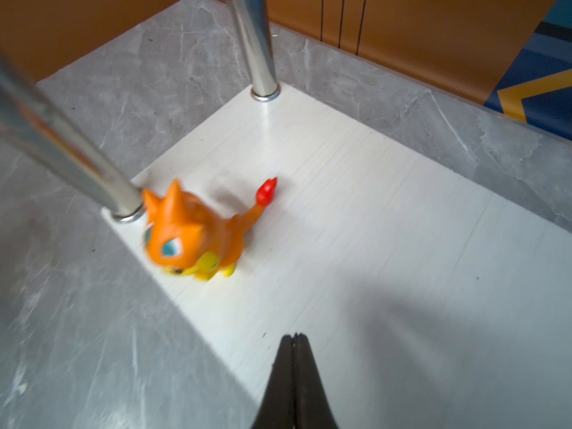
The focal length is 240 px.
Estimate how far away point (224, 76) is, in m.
0.371
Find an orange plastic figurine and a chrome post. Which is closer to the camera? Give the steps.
Orange plastic figurine: at (192, 241), depth ≈ 11.4 cm
Chrome post: at (250, 17), depth ≈ 18.9 cm
Compare the depths: 11.4 < 18.9
Answer: orange plastic figurine
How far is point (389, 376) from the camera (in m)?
0.131
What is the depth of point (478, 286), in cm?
14.9
